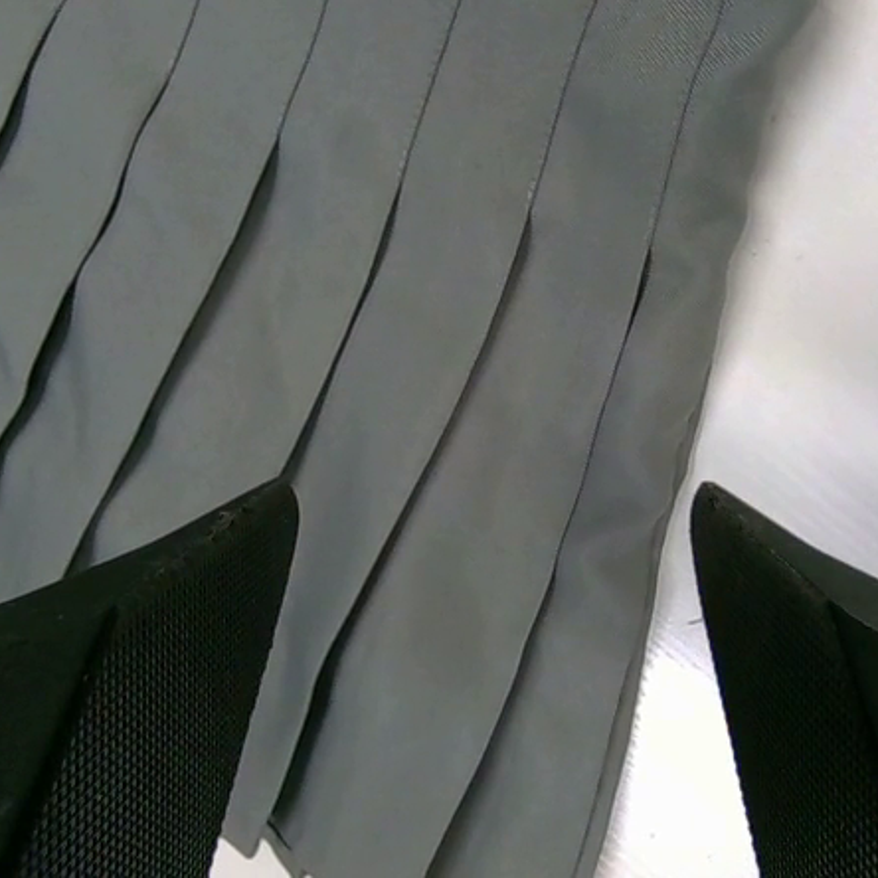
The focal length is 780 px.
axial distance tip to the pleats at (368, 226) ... 0.137 m
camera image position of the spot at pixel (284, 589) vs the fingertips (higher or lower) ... lower
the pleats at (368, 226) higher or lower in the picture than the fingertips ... higher
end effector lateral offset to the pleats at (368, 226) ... 0.048 m to the left
